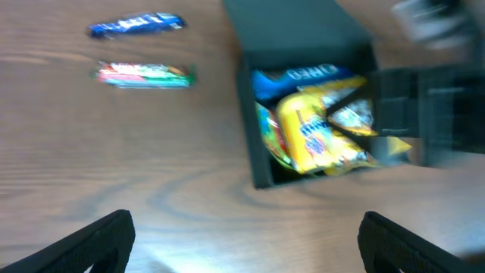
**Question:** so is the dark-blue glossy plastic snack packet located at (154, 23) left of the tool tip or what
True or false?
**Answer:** True.

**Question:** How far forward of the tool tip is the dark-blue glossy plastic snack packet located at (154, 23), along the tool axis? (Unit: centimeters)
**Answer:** 33.5 centimeters.

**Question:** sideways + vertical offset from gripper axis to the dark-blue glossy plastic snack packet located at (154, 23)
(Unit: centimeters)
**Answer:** Left: 13.6 centimeters, up: 6.4 centimeters.

